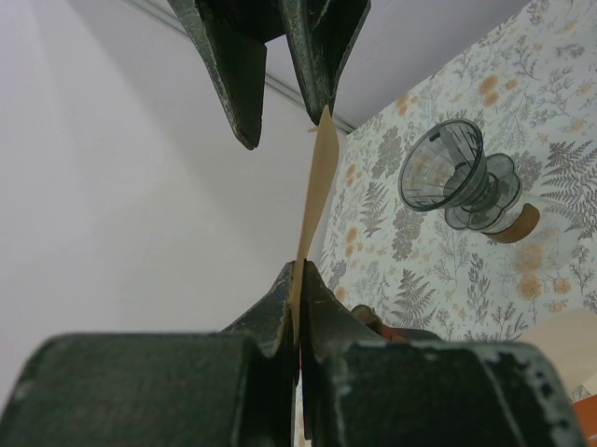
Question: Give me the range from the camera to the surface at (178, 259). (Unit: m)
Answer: I'd say 0.77 metres.

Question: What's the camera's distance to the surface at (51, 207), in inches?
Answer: Roughly 26 inches.

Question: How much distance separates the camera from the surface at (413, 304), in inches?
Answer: 24 inches from the camera.

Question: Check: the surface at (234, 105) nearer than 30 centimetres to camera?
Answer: Yes

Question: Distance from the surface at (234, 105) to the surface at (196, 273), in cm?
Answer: roughly 67 centimetres

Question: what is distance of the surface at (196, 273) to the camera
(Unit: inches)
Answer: Roughly 31 inches from the viewpoint.

